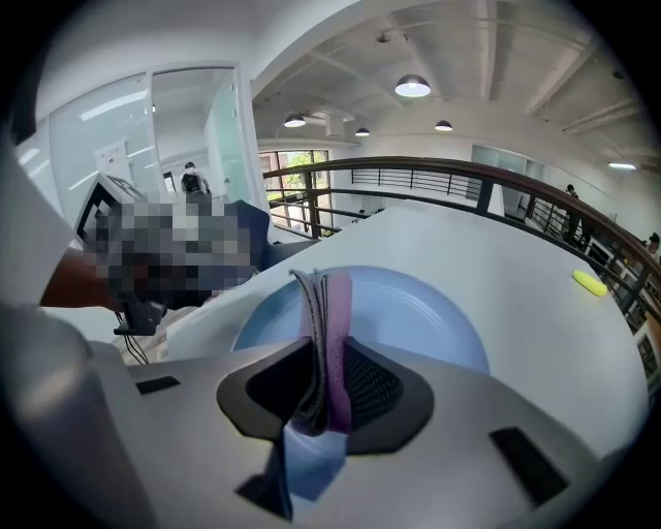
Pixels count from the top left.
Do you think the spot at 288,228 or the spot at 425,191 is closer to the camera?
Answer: spot at 288,228
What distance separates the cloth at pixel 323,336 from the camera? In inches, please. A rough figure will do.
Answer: 4
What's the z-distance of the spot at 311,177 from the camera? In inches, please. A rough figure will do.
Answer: 53
